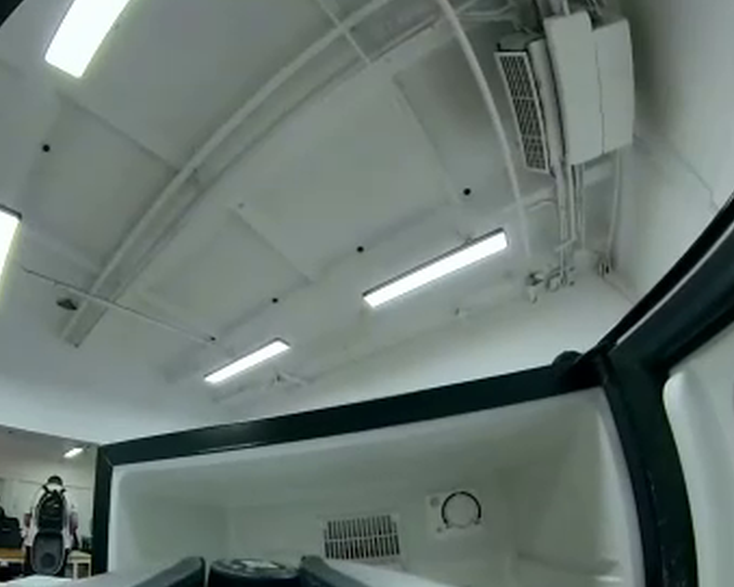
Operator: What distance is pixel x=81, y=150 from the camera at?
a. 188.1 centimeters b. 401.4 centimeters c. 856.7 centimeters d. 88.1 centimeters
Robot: a
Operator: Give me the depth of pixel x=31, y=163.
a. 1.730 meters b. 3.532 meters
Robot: a
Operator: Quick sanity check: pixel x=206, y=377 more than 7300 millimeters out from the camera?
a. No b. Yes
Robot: a
